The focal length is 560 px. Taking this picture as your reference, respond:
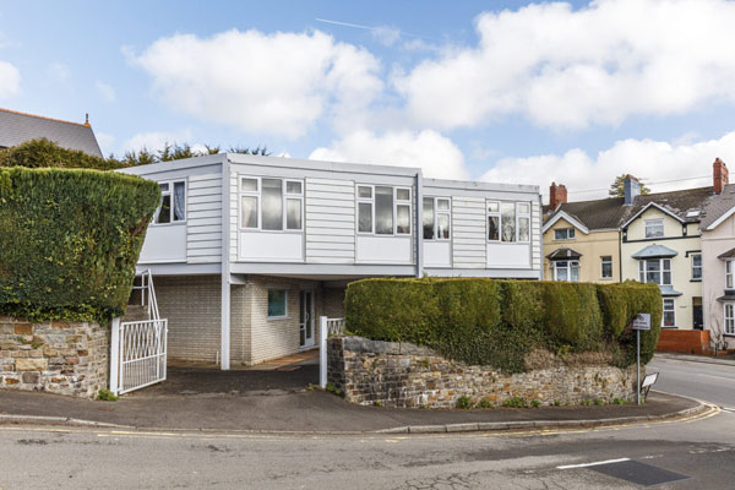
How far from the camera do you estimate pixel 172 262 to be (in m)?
17.0

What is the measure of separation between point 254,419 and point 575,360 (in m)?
8.87

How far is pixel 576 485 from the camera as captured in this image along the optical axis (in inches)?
299

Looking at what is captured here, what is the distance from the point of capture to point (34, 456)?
24.2ft

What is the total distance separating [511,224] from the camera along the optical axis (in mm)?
21797

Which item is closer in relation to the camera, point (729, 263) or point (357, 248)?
point (357, 248)

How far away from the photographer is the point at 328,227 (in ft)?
58.1

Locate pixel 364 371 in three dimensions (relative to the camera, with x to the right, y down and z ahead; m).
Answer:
(-0.07, 2.81, 12.42)

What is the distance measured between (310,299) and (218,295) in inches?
200

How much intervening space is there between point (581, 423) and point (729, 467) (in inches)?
152

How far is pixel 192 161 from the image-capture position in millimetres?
16953

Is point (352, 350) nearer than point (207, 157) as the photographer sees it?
Yes

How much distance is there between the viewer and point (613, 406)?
15156 mm

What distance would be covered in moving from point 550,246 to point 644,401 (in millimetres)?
26054

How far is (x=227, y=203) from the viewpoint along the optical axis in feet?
53.6

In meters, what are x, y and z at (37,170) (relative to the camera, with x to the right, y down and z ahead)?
(-6.20, -1.39, 10.52)

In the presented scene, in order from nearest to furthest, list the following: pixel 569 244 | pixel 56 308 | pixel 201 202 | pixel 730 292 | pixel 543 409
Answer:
1. pixel 56 308
2. pixel 543 409
3. pixel 201 202
4. pixel 730 292
5. pixel 569 244

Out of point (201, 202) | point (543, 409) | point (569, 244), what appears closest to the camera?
point (543, 409)

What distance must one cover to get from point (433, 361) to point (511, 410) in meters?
2.28

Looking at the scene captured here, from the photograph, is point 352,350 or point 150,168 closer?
point 352,350

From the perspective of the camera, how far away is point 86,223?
1077 centimetres

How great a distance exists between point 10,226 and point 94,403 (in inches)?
144

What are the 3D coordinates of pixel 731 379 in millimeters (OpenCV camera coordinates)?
(15109, 5561, 23250)
